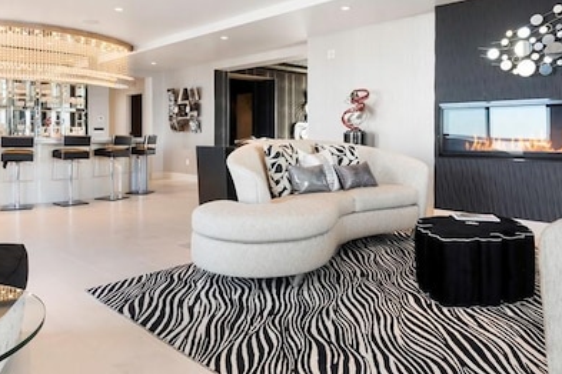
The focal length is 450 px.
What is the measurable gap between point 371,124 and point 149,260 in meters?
3.74

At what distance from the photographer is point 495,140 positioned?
196 inches

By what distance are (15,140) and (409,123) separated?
5.22 m

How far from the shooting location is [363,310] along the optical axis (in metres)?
2.66

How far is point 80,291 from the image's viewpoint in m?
2.85

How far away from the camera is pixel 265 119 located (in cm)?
1034

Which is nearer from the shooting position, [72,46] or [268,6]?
[268,6]

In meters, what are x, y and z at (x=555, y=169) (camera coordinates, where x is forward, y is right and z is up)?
(4.61, 2.71, 0.20)

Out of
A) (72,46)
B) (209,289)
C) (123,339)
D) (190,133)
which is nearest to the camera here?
(123,339)

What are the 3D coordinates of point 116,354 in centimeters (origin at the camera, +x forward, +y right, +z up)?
(209, -76, -76)

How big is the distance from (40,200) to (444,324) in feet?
19.4

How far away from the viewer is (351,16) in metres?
5.53

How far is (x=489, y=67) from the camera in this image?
4916 millimetres

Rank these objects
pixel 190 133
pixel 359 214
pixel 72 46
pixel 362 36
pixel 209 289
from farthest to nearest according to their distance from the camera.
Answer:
pixel 190 133 → pixel 72 46 → pixel 362 36 → pixel 359 214 → pixel 209 289

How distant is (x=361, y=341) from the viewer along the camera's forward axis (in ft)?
7.45

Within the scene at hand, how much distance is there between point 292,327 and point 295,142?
222 centimetres

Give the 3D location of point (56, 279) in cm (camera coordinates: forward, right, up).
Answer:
(308, -155, -63)

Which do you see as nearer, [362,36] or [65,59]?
[362,36]

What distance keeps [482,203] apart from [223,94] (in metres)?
5.55

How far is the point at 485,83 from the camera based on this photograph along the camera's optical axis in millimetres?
4963

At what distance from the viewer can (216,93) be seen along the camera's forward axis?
29.2 feet

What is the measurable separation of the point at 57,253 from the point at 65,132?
22.6 ft

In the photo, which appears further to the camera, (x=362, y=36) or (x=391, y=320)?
(x=362, y=36)
